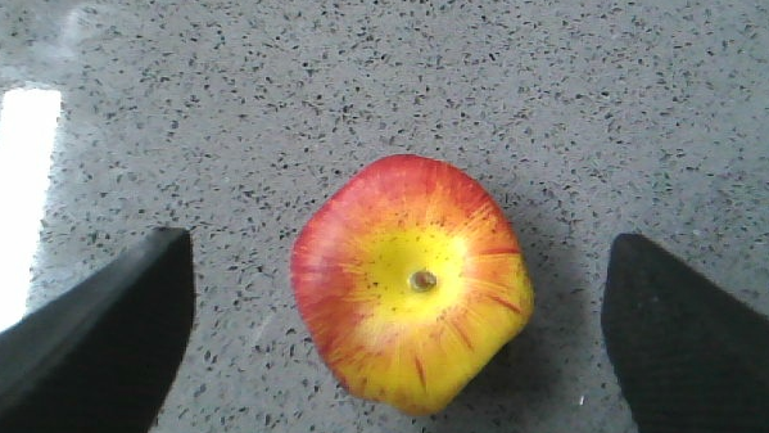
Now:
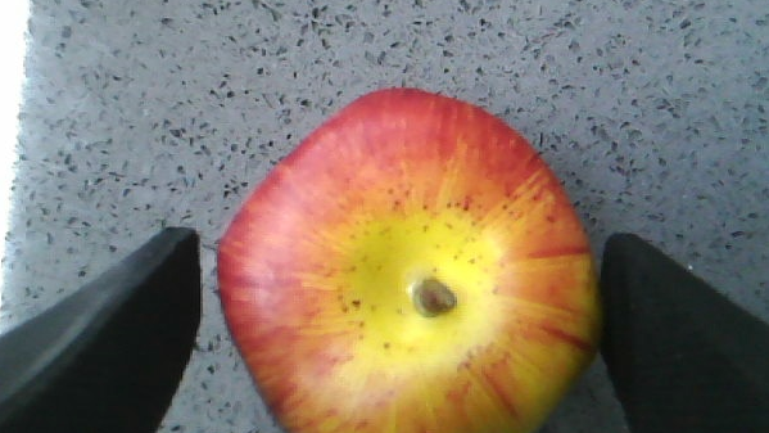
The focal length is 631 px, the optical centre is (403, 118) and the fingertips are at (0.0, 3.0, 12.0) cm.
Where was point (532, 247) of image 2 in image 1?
[482, 248]
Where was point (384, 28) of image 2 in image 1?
[393, 119]
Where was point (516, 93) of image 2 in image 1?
[488, 164]
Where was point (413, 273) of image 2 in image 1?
[411, 267]
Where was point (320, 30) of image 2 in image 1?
[348, 121]
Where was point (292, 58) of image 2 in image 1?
[328, 141]
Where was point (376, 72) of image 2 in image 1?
[388, 150]
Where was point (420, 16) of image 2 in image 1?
[418, 110]
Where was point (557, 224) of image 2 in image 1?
[498, 234]
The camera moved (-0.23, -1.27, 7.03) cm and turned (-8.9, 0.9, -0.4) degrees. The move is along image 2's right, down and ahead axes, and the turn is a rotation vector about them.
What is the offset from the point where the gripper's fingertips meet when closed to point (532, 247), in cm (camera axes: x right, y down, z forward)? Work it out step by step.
Match in image 1: (482, 248)
Lens distortion: small
Corrected for the turn = (482, 248) rotated by (8.9, -0.9, 0.4) degrees = (470, 149)
Parallax in y = 149 - 247 = -98 px
Pixels from centre = 149 - 118 = 31 px
Depth = (focal length · move down - pixels from centre · move ahead) / parallax = (631 · (-1.27) - 31 · 7.03) / (-98) = (-801.37 - 217.93) / (-98) = -1019.3 / (-98) = 10.4 cm
Right of the camera = (x - centre x) · depth / focal length = (532 - 403) · 10.4 / 631 = 2.1 cm
Down from the camera = (y - centre y) · depth / focal length = (247 - 118) · 10.4 / 631 = 2.1 cm
From the fingertips = (right, down, depth) - fingertips = (2.1, 2.1, 10.4) - (0.0, 3.0, 12.0) = (2.1, -0.9, -1.6) cm
Between the fingers? maybe
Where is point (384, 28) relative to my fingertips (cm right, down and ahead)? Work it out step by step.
Match in image 1: (393, 119)
Lens distortion: small
Corrected for the turn = (393, 119) rotated by (8.9, -0.9, 0.4) degrees = (383, 20)
Parallax in y = 20 - 28 = -8 px, too small to triangulate
Estimated depth ≈ 16.7 cm
Right of the camera = (x - centre x) · depth / focal length = (384 - 403) · 16.7 / 631 = -0.5 cm
Down from the camera = (y - centre y) · depth / focal length = (28 - 118) · 16.7 / 631 = -2.4 cm
From the fingertips = (right, down, depth) - fingertips = (-0.5, -2.4, 16.7) - (0.0, 3.0, 12.0) = (-0.5, -5.4, 4.7) cm
Between the fingers? no
